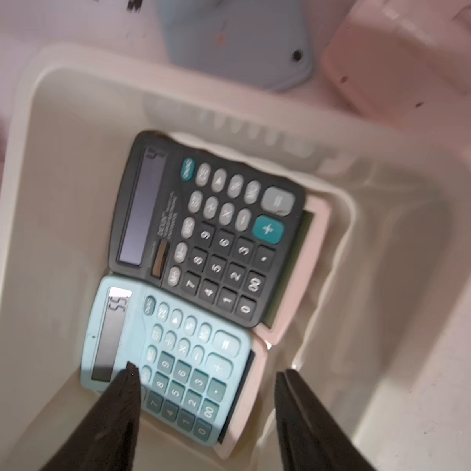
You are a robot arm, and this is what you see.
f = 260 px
Operator: what sideways move puts the gripper in line with the light-blue calculator seen at column 171, row 358? Answer in inches. Leave out the unit. Positive means left.
Robot: 1.6
Operator: What is the depth gap between the gripper fingertips and the light-blue calculator seen at column 171, row 358, along the approach direction only? Answer in inches. Leave out the unit.
Robot: 4.3
Operator: Depth of the black calculator seen at column 207, row 228 from the viewer? Answer in inches. Leave out the unit.
Robot: 8.6
